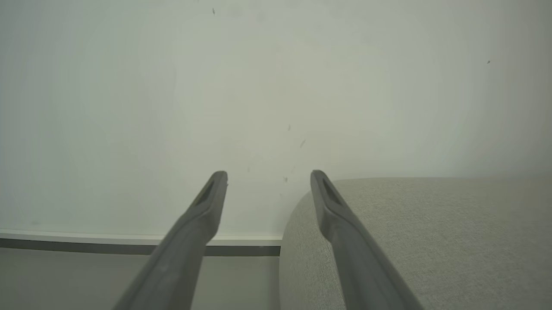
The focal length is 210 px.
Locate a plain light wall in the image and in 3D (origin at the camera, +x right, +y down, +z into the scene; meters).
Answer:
(259,86), at (-0.033, -0.163, 0.401)

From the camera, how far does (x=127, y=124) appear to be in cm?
41.8

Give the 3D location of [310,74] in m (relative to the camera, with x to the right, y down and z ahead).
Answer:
(0.065, -0.184, 0.396)

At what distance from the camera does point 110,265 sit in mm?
519

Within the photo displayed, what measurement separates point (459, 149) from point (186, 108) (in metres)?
0.613

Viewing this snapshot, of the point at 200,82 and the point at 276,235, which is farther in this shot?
the point at 276,235

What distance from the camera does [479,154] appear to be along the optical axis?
1.578 ft

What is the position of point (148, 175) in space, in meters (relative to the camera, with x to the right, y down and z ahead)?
(-0.289, 0.010, 0.467)

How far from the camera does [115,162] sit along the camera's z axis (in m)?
0.450

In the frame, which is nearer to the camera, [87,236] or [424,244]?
[424,244]

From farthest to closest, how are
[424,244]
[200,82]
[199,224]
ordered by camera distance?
[200,82]
[424,244]
[199,224]

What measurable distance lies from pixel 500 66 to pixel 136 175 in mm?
803

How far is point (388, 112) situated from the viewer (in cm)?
43.2

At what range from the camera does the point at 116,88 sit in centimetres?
38.8

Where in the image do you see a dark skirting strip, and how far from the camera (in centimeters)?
(130, 248), 54.8 centimeters

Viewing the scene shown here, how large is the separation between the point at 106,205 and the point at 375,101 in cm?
65.5

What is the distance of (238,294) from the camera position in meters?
0.486

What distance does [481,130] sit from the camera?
1.494 feet

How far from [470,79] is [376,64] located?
0.206 m
